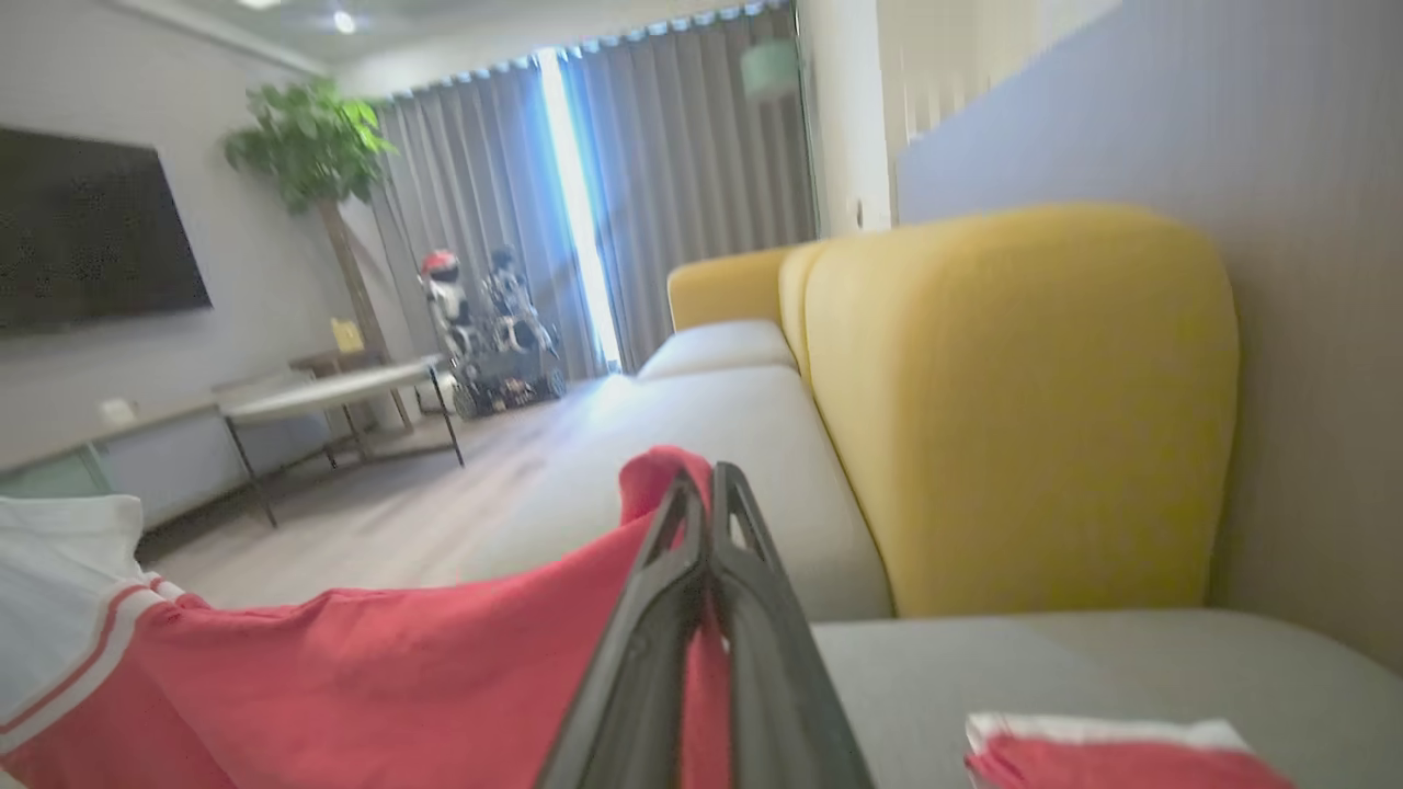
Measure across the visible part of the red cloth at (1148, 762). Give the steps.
Real size ≈ 13.7 cm
Endpoints: (967, 762), (1262, 762)
Size in pixels = 1262 − 967 = 295 px
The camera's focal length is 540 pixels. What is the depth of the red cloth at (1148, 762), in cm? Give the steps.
Distance = focal length × real size / size in pixels = 540 × 13.7 / 295 = 25.1 cm
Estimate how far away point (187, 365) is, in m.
2.30
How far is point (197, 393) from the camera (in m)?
2.30
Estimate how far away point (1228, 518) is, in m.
0.51
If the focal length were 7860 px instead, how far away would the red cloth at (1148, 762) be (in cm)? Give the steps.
Distance = focal length × real size / size in pixels = 7860 × 13.7 / 295 = 365.0 cm
